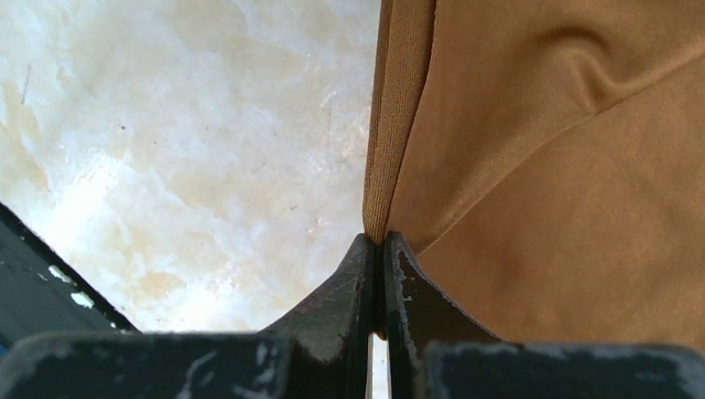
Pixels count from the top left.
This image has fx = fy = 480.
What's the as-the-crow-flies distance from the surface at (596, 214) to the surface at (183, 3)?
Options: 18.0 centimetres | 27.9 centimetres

18.0 centimetres

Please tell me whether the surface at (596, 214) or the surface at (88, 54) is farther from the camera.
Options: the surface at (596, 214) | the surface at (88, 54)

the surface at (88, 54)

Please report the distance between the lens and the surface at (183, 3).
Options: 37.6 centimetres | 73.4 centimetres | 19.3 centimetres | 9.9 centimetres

19.3 centimetres

